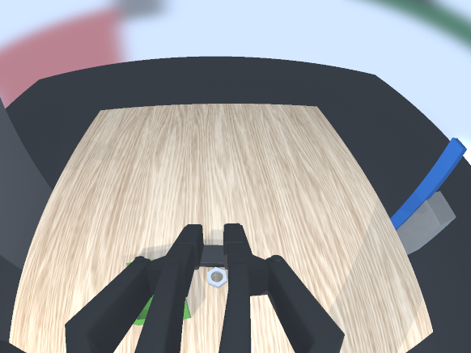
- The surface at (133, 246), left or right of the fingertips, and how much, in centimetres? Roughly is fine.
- Just about 18 centimetres left.
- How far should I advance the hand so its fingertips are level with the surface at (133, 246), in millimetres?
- 239 millimetres more.
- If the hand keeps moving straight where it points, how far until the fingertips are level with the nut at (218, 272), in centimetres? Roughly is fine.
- Approximately 20 centimetres.
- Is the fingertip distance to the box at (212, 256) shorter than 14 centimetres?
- No.
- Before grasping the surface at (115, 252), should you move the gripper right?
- No.
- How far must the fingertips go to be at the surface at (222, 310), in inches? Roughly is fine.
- Looks like 10 inches.
